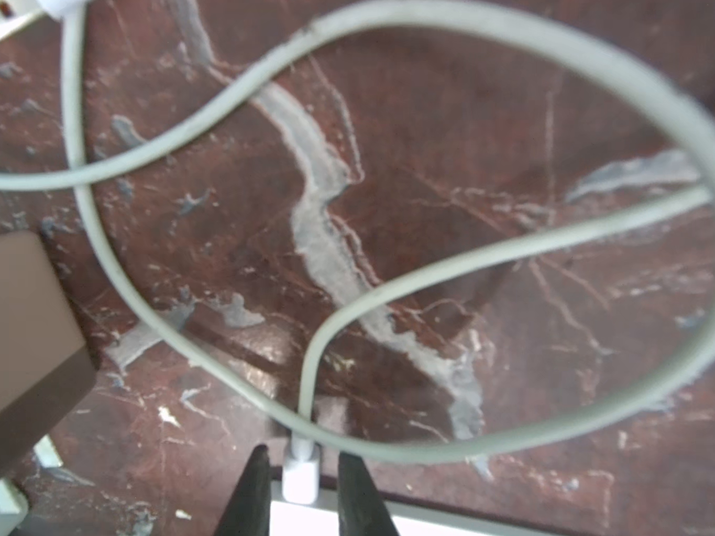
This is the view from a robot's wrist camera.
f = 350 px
how about the point at [366, 175], is it farther than 19 cm from the camera
(yes/no)
No.
Checking: how far is the point at [652, 261] from the point at [366, 175], in centimeters? Reply in plain English.
Between the point at [652, 261] and the point at [366, 175], the distance is 6.1 cm.
Give the 3D distance separating the point at [176, 491] and the point at [665, 445]. [centimeters] Reply in plain English.
The vector from the point at [176, 491] to the point at [665, 445] has a length of 13.8 cm.
How far back from the lens is the point at [665, 445], in centimeters? Reply in plain English.
Along the camera's viewing axis, the point at [665, 445] is 10.0 cm out.
